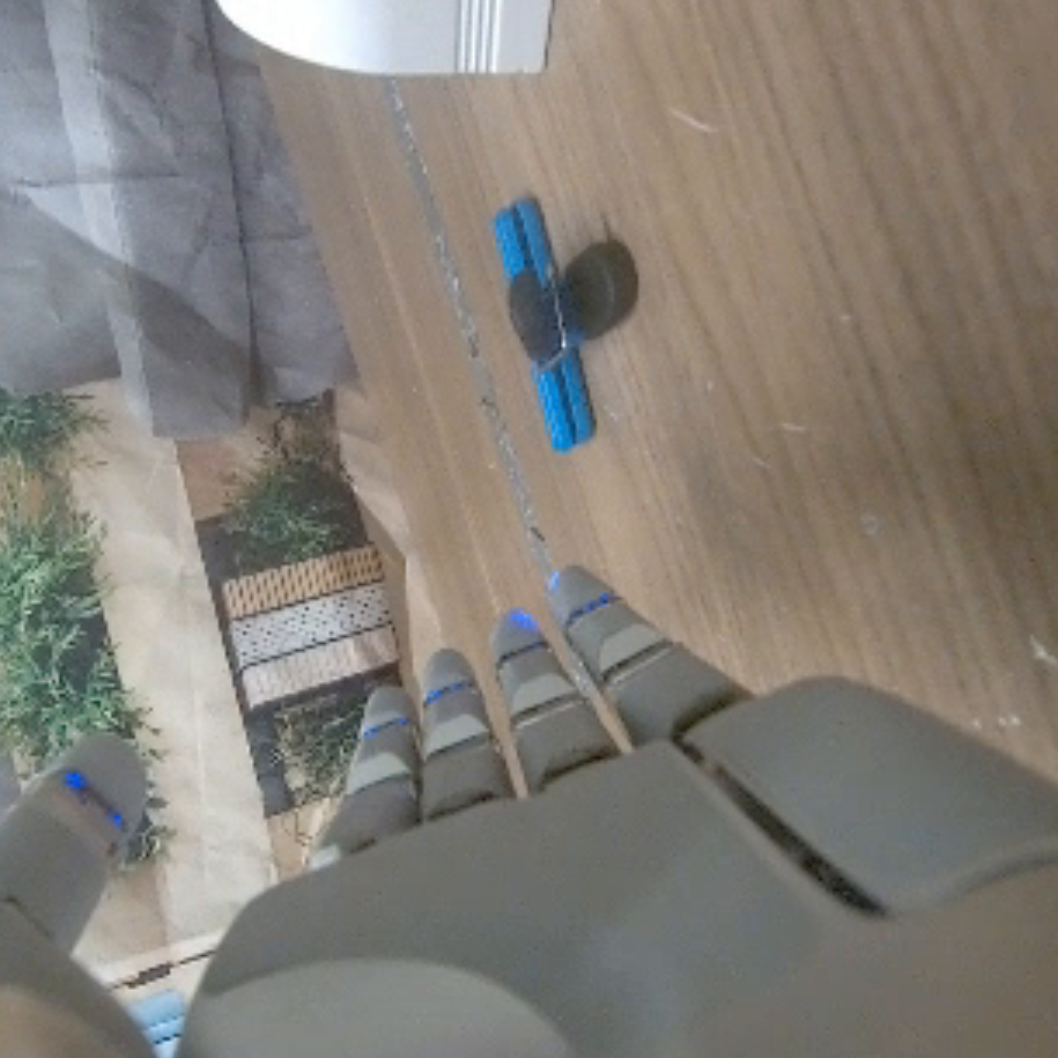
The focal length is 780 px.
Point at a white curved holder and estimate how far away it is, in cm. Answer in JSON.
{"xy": [411, 22], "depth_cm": 20.1}
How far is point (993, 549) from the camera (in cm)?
13.9
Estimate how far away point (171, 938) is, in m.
0.54
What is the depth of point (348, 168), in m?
0.45
